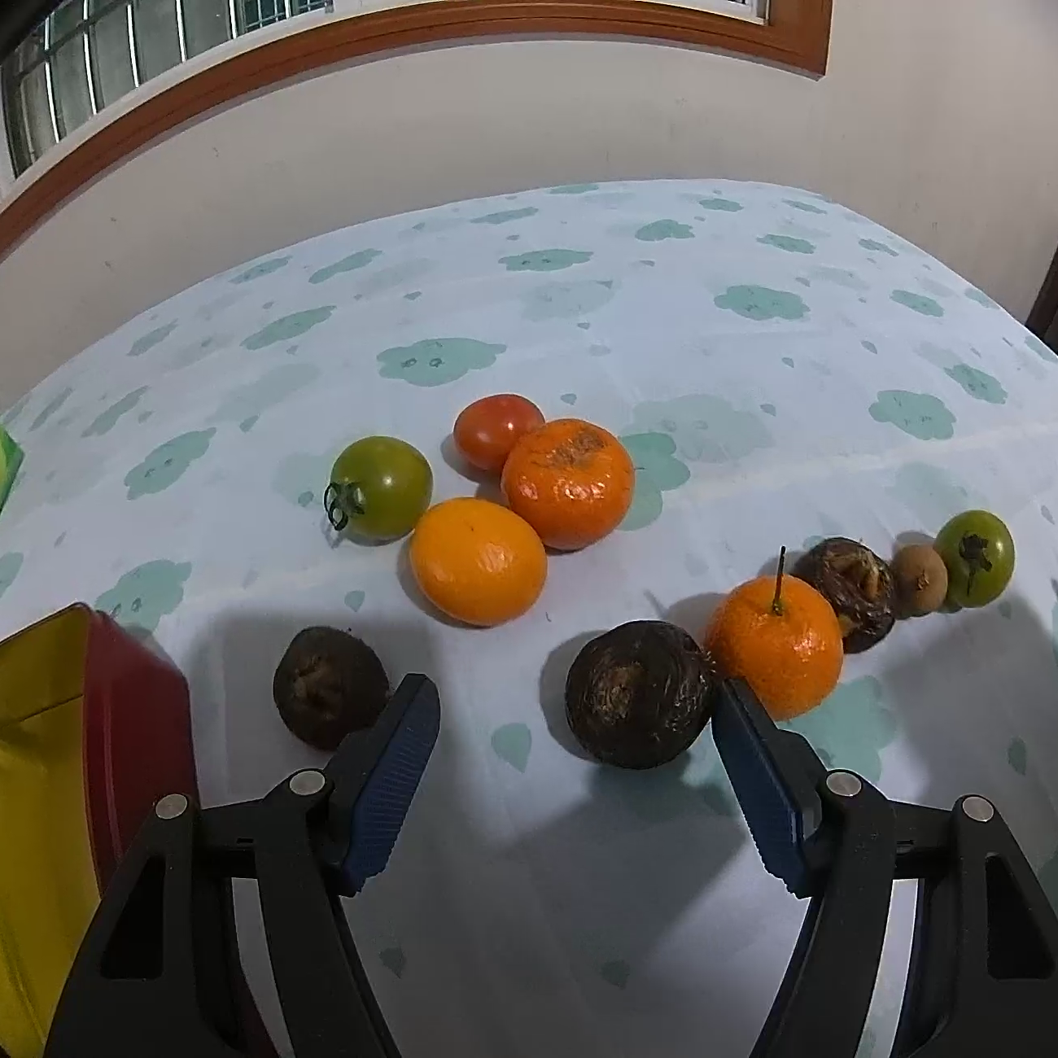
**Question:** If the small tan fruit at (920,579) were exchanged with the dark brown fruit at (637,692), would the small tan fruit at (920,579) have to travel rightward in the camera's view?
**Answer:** no

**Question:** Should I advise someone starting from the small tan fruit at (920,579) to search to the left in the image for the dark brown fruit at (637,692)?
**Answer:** yes

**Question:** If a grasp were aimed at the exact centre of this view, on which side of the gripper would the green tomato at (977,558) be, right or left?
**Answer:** right

